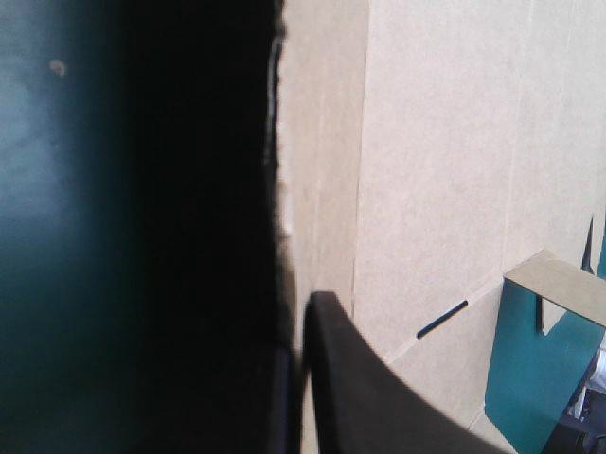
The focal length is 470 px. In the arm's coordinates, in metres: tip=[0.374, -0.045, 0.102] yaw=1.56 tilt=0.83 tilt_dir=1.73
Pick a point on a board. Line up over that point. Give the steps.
Board: pixel (454, 169)
Spot straight below the gripper: (235, 297)
Error right in the picture ≈ 0.130 m
Error up in the picture ≈ 0.021 m
Picture right, in the arm's axes = (cos(yaw), sin(yaw)) = (cos(1.56), sin(1.56)) = (0.011, 1.000)
Picture up, in the arm's axes = (-sin(yaw), cos(yaw)) = (-1.000, 0.011)
Move = error right × picture right + error up × picture up = 0.130 × (0.011, 1.000) + 0.021 × (-1.000, 0.011) = (-0.020, 0.130) m
Goal = tip + move = (0.374, -0.045) + (-0.020, 0.130) = (0.354, 0.085) m
Length of the move = √((-0.020)² + 0.130²) = 0.132 m
Lined up already (within 0.02 m)? 0.132 ≥ 0.02, so no
